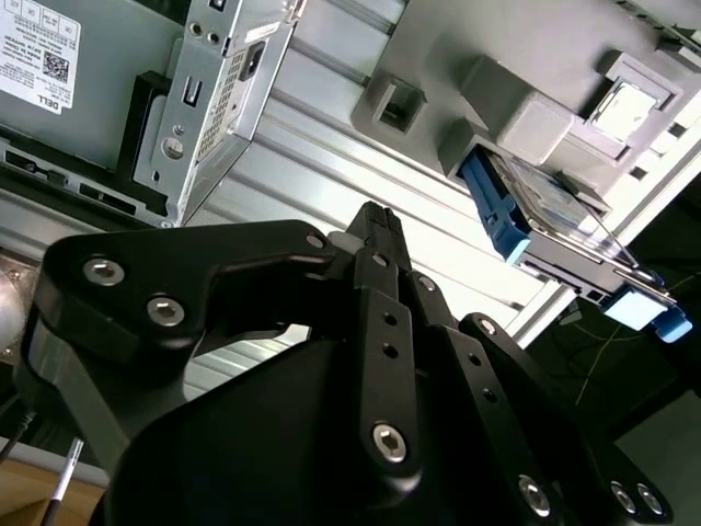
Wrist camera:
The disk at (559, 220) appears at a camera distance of 24.6 cm.
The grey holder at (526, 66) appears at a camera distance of 31.1 cm.
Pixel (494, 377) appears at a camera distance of 9.2 cm.
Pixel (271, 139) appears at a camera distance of 35.7 cm.
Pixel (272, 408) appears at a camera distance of 7.1 cm.
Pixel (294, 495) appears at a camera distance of 5.9 cm.
